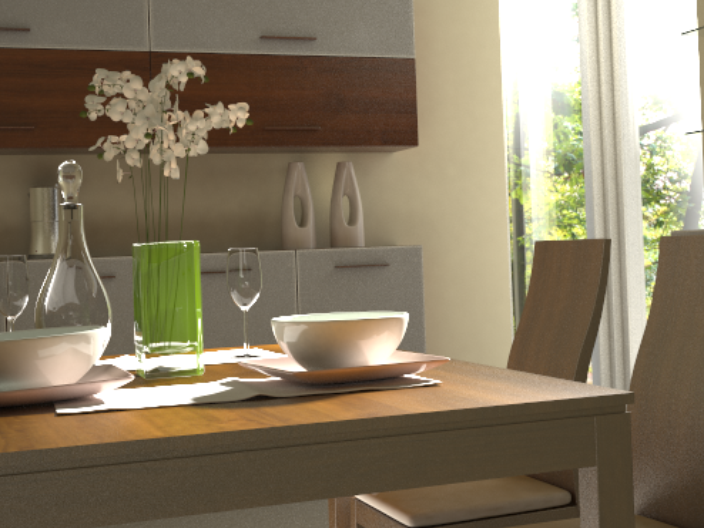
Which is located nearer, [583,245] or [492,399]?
[492,399]

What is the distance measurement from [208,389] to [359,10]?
3.66 metres

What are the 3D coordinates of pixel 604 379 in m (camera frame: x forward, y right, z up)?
(6.39, 1.29, -0.59)

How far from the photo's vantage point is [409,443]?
5.67 feet

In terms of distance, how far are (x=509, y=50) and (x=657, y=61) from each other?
751 millimetres

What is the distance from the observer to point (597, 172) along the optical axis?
251 inches

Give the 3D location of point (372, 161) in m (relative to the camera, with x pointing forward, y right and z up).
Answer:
(5.91, 0.10, 0.48)

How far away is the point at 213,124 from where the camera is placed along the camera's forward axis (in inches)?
95.3

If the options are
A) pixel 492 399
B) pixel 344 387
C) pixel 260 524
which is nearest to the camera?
pixel 492 399

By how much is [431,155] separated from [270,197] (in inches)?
31.7

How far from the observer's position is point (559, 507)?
272 centimetres

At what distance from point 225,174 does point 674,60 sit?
2.15 m

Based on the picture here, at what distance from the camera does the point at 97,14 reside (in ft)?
17.1

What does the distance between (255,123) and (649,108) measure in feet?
6.48

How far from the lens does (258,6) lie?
212 inches

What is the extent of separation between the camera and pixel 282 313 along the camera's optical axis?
5429 millimetres

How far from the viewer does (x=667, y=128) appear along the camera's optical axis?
19.4ft

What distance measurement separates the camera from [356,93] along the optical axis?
5528 millimetres

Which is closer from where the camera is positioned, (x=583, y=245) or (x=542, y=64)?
(x=583, y=245)

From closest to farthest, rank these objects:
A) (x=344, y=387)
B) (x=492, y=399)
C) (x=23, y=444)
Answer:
1. (x=23, y=444)
2. (x=492, y=399)
3. (x=344, y=387)

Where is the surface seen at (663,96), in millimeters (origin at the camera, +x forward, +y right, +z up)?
(5922, 1490, 806)

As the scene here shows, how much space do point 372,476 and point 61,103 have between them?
12.3 ft

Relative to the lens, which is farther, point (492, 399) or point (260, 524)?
point (260, 524)
